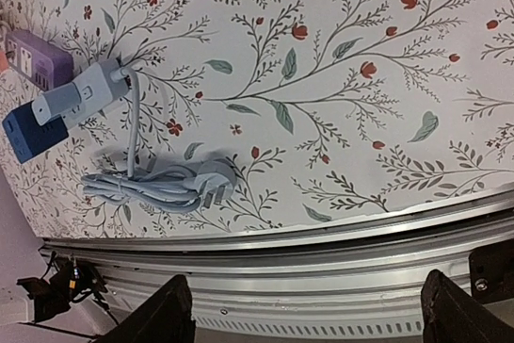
> The blue socket block at 30,138 on the left side of the tool? Write 1 for yes and 0 for no.
1
> What move do the gripper fingers need, in their own frame, to reach the purple power strip? Reply in plain English.
Go 12.0 in left, 1.3 in up and 9.2 in forward.
> How much more must the gripper move forward for its fingers to be level with the blue socket block at 30,138? Reply in plain English.
6.9 in forward.
